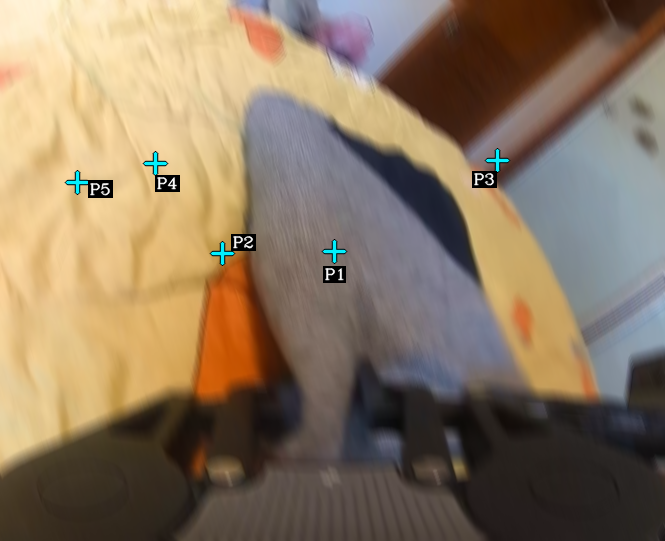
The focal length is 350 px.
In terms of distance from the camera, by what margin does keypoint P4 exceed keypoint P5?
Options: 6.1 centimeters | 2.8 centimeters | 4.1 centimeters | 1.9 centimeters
4.1 centimeters
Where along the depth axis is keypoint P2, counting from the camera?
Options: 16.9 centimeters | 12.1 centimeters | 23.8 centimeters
16.9 centimeters
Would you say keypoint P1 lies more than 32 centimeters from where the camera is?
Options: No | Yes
No
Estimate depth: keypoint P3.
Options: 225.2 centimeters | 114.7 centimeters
225.2 centimeters
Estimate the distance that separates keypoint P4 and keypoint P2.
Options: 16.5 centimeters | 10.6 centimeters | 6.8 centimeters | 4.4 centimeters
6.8 centimeters
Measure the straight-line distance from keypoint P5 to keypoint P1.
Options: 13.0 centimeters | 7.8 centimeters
13.0 centimeters
